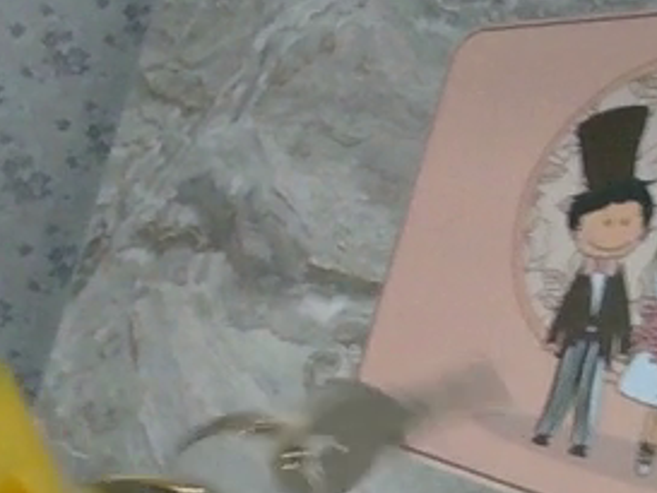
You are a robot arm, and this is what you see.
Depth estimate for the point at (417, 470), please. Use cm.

45.9 centimetres.

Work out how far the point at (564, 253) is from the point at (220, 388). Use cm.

30.4 centimetres.

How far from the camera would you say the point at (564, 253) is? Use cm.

33.8 centimetres.

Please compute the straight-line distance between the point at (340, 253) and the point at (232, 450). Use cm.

13.6 centimetres.

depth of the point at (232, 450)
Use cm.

56.0 centimetres.

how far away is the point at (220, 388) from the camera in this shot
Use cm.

58.7 centimetres.

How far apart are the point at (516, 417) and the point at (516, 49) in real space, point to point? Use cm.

14.9 centimetres.

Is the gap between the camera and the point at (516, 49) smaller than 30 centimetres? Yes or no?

No.

